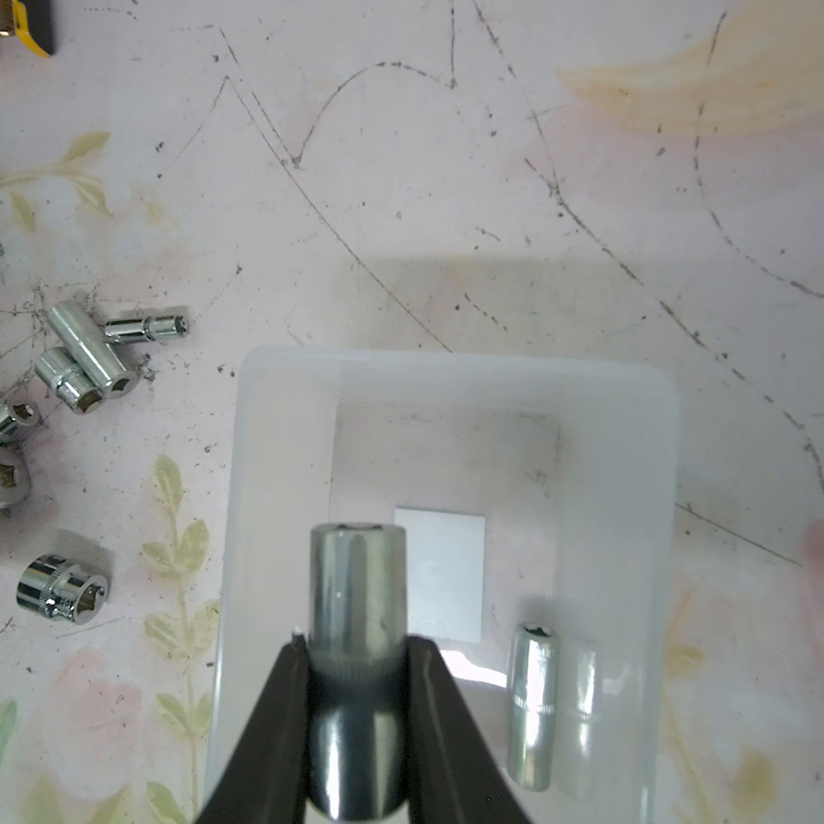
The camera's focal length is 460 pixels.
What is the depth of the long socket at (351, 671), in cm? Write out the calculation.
Actual size: about 1.6 cm
Edges: (312, 671), (403, 673)
Size in pixels = sqrt((403 - 312)^2 + (673 - 671)^2) = 91 px
Depth = focal length * actual size / size in pixels = 460 * 1.6 / 91 = 8.1 cm
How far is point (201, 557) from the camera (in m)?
0.21
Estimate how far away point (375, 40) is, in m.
0.20
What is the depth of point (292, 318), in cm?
20.5
